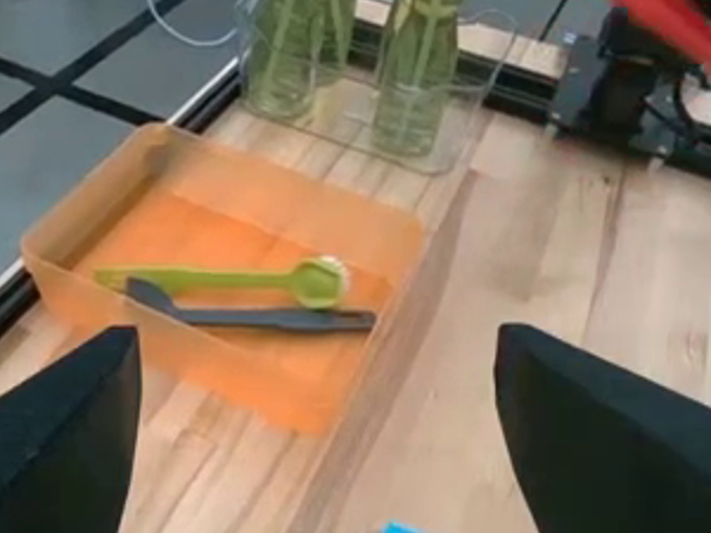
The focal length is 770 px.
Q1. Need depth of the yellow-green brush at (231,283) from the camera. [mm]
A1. 588 mm

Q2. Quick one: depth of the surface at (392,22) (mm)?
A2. 719 mm

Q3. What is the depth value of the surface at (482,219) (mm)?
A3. 719 mm

